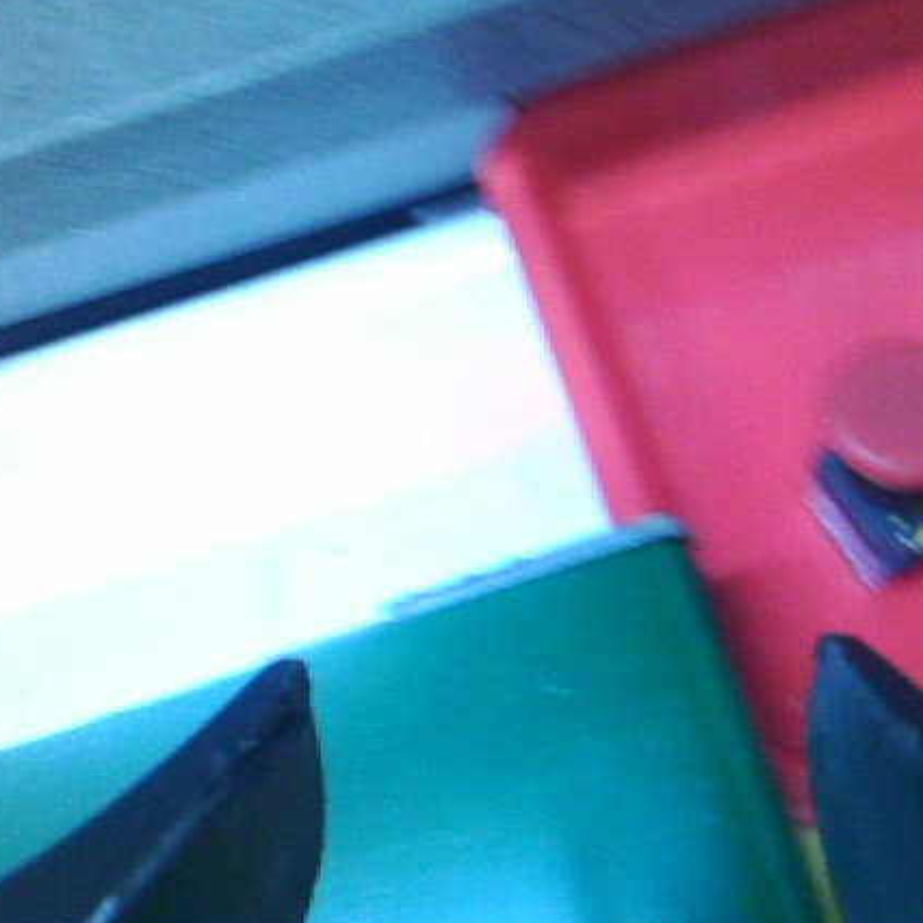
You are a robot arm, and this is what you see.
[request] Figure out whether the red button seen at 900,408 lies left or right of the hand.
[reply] The answer is right.
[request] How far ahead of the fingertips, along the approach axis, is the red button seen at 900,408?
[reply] About 15 centimetres, forward only.
